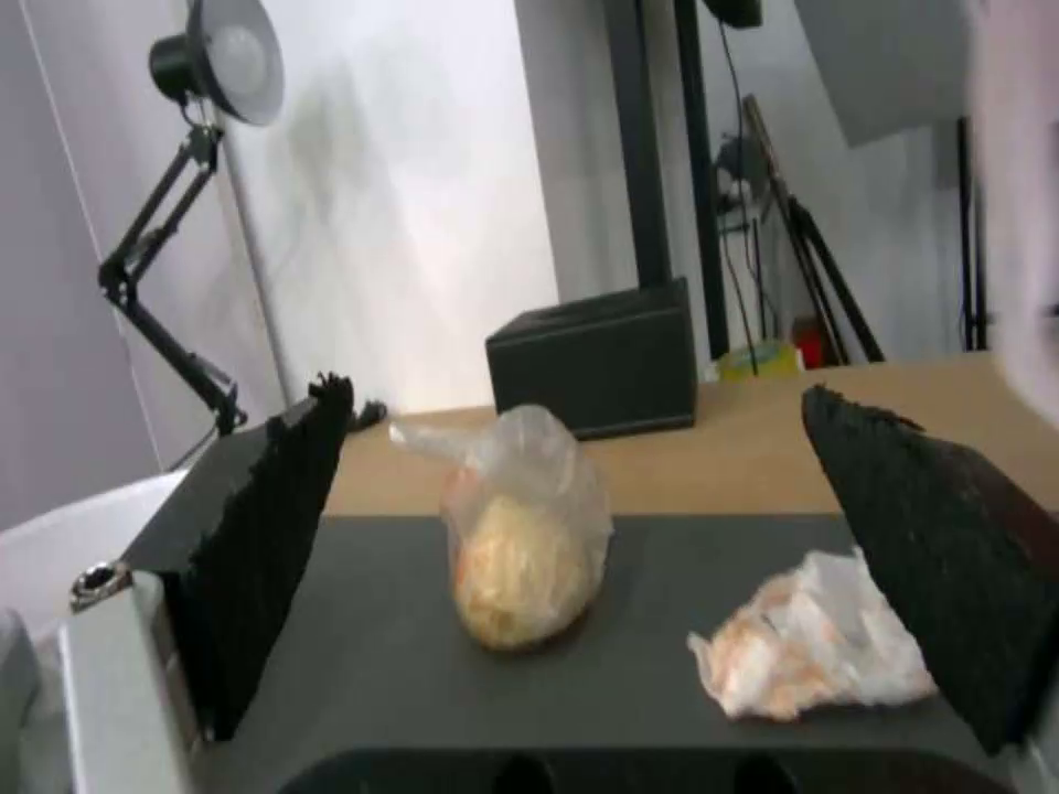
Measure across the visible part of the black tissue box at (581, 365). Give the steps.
Physical size ~ 20.8 cm
Edges: (491, 378), (693, 351)
Size in pixels = sqrt((693 - 491)**2 + (378 - 351)**2) = 204 px
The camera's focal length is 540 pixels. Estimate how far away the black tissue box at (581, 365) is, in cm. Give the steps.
Distance = focal length * physical size / size in pixels = 540 * 20.8 / 204 = 55.1 cm
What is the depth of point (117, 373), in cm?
104.7
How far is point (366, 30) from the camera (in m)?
0.717
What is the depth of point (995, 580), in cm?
7.3
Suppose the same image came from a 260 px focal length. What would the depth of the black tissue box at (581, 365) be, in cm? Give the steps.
Distance = focal length * physical size / size in pixels = 260 * 20.8 / 204 = 26.5 cm
